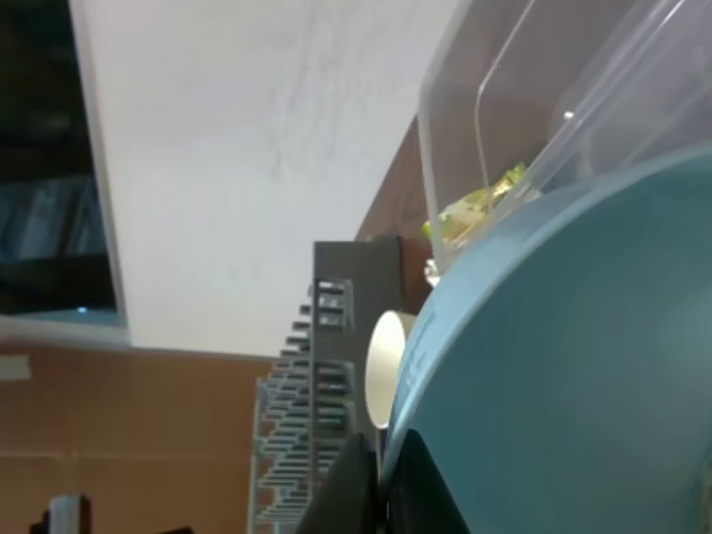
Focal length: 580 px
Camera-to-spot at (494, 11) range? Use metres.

Estimated at 0.278 meters.

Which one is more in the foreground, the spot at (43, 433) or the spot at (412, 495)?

The spot at (412, 495).

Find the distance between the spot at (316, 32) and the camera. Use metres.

0.574 meters from the camera.

